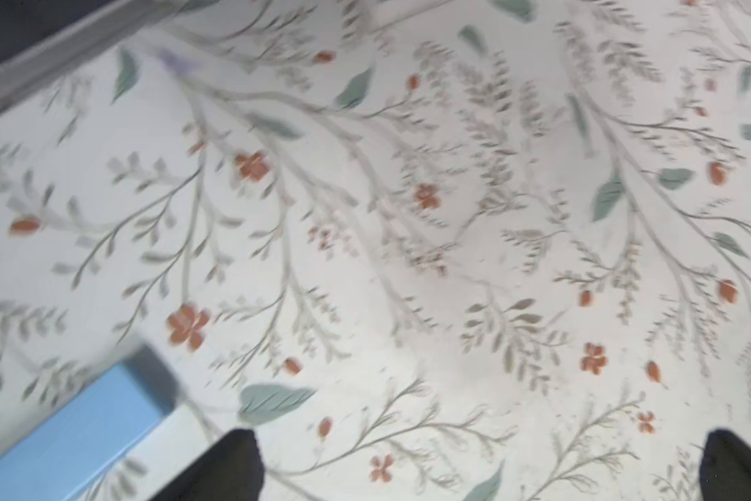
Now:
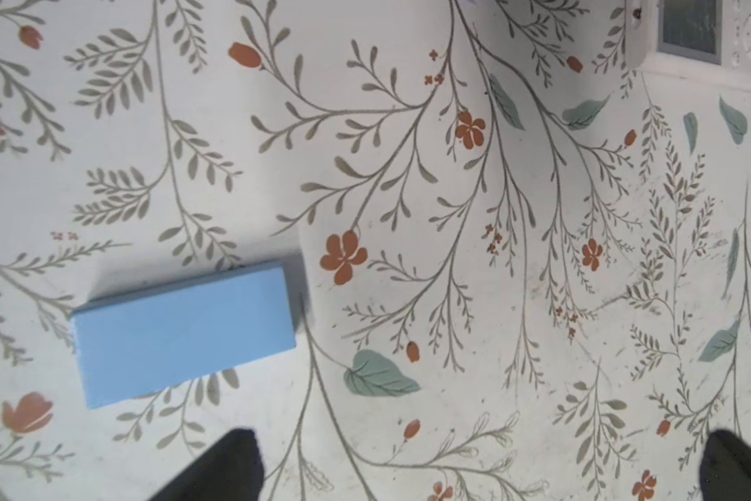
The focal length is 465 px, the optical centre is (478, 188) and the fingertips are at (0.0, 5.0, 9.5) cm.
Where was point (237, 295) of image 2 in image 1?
[89, 404]
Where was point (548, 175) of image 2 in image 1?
[347, 157]
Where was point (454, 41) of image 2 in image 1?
[200, 106]
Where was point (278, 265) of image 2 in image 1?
[116, 363]
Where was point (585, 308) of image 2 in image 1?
[445, 243]
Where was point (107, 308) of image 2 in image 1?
out of view
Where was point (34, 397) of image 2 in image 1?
out of view
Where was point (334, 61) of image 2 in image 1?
[102, 184]
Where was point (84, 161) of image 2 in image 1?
out of view
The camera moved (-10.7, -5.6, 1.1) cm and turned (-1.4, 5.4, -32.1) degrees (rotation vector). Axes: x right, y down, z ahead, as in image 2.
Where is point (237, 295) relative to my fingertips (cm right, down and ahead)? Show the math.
Match in image 1: (89, 404)
Lens distortion: small
With the camera's turn undone = (89, 404) rotated by (1.4, -5.4, 32.1) degrees = (-48, 138)
Parallax in x = -48 − 237 = -285 px
Pixels from centre = -48 − 478 = -526 px
Depth = (focal length × move right − pixels from centre × move ahead) / parallax = (465 × (-10.7) − (-526) × 1.1) / (-285) = (-4975.5 − (-578.6)) / (-285) = -4396.9 / (-285) = 15.4 cm
Right of the camera ≈ -8.0 cm
Down from the camera ≈ 3.3 cm
Offset = (right, down, depth) − fingertips = (-8.0, 3.3, 15.4) − (0.0, 5.0, 9.5) = (-8.0, -1.7, 5.9) cm
Would the fingertips close on that exact spot? no
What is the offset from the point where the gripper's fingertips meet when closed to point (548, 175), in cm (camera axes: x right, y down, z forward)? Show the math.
Match in image 1: (347, 157)
Lens distortion: small
With the camera's turn undone = (347, 157) rotated by (1.4, -5.4, 32.1) degrees = (341, 66)
Parallax in x = 341 − 548 = -207 px
Pixels from centre = 341 − 478 = -137 px
Depth = (focal length × move right − pixels from centre × move ahead) / parallax = (465 × (-10.7) − (-137) × 1.1) / (-207) = (-4975.5 − (-150.7)) / (-207) = -4824.8 / (-207) = 23.3 cm
Right of the camera = (x − centre x) × depth / focal length = (548 − 478) × 23.3 / 465 = 3.5 cm
Down from the camera = (y − centre y) × depth / focal length = (175 − 188) × 23.3 / 465 = -0.7 cm
Offset = (right, down, depth) − fingertips = (3.5, -0.7, 23.3) − (0.0, 5.0, 9.5) = (3.5, -5.7, 13.8) cm
Would the fingertips close on that exact spot? no
